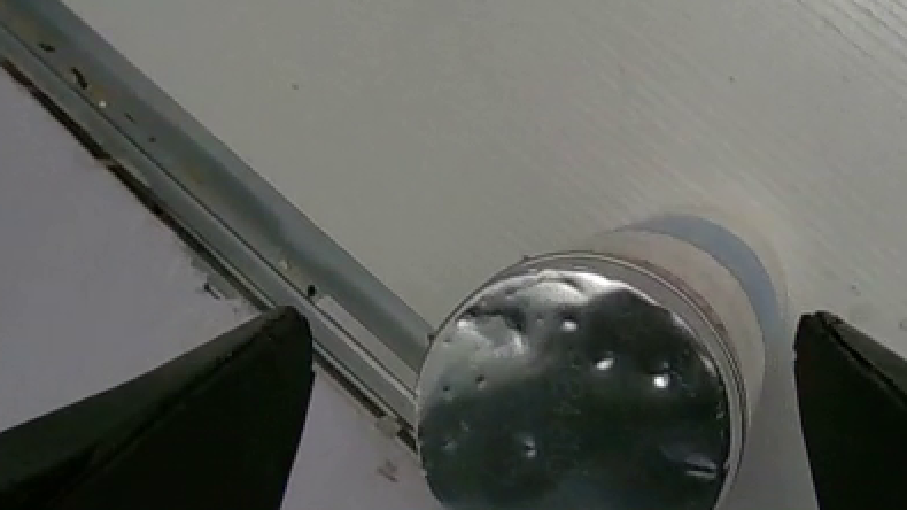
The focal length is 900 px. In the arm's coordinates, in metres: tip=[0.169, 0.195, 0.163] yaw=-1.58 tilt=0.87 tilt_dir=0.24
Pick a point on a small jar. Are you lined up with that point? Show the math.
Small jar: at (593, 384)
Spot straight below the gripper: (556, 325)
Offset right in the image ≈ 0.007 m
Offset up in the image ≈ -0.009 m
Image right, in the arm's axes = (cos(yaw), sin(yaw)) = (cos(-1.58), sin(-1.58)) = (-0.009, -1.000)
Image up, in the arm's axes = (-sin(yaw), cos(yaw)) = (1.000, -0.009)
Move = offset right × image right + offset up × image up = 0.007 × (-0.009, -1.000) + (-0.009) × (1.000, -0.009) = (-0.009, -0.007) m
Target = tip + move = (0.169, 0.195) + (-0.009, -0.007) = (0.160, 0.188) m
Length of the move = √((-0.009)² + (-0.007)²) = 0.011 m
Lined up (within 0.02 m)? 0.011 < 0.02, so yes
